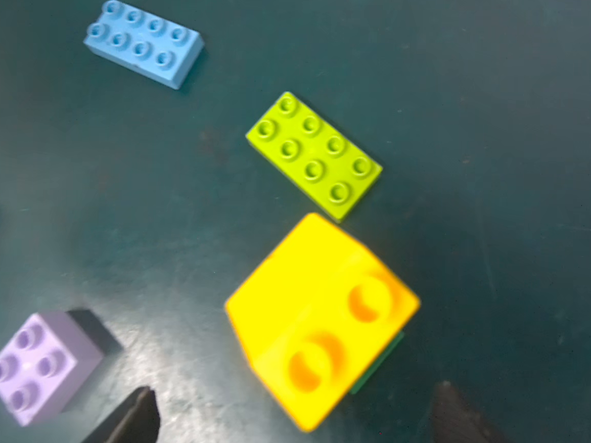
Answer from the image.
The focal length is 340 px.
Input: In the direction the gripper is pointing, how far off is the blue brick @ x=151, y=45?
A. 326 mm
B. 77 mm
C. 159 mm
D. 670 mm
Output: C
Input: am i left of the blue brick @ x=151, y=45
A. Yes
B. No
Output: B
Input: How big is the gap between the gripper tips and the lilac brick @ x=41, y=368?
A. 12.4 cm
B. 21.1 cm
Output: A
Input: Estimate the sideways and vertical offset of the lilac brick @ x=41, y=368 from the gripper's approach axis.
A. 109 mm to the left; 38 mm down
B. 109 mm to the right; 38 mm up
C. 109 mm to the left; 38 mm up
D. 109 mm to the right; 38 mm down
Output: A
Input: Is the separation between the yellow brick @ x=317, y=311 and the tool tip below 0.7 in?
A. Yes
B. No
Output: B
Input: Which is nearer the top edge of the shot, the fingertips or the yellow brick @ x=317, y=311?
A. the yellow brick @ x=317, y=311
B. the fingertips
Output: A
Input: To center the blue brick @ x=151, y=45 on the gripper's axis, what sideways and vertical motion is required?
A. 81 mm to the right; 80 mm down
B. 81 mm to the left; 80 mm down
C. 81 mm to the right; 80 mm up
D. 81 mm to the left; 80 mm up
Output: D
